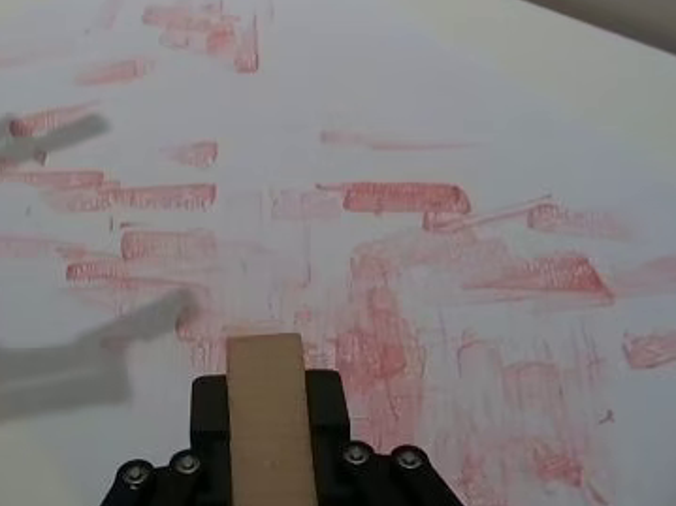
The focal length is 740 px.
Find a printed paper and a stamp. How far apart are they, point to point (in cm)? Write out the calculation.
Printed paper: pixel (270, 160), depth ≈ 26.4 cm
Stamp: pixel (270, 429), depth ≈ 15.1 cm
Difference across the image ≈ 6.2 cm
Depth difference = 26.4 - 15.1 = 11.3 cm
Straight-line distance = √(difference across the image² + depth difference²) = √(6.2² + 11.3²) = 12.9 cm
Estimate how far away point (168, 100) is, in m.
0.28
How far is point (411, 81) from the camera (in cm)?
28.4
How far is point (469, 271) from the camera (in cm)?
23.4
